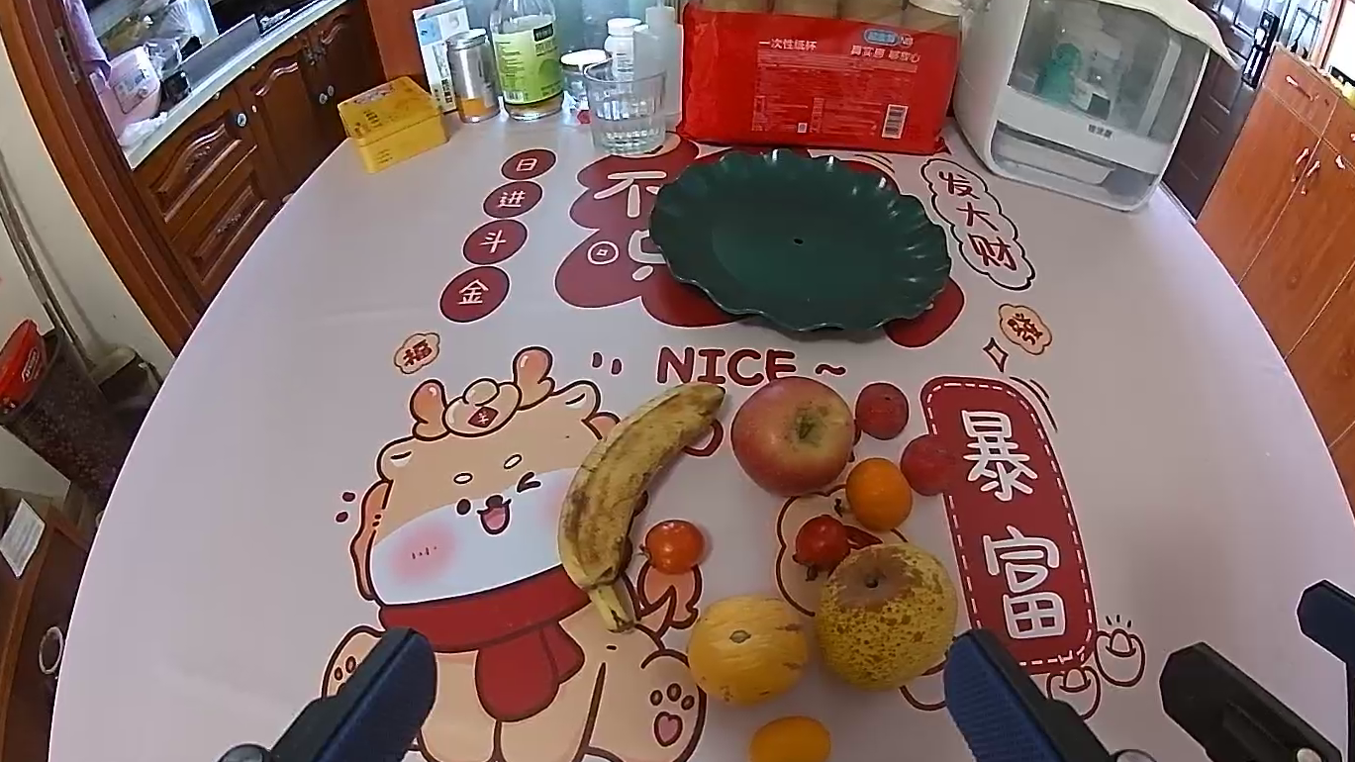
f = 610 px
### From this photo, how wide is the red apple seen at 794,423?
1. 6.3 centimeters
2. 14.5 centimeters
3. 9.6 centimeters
1

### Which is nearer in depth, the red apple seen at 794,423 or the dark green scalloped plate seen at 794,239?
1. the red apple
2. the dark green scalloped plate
1

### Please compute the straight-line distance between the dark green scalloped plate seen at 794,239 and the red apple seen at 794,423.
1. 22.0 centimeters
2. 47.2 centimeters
1

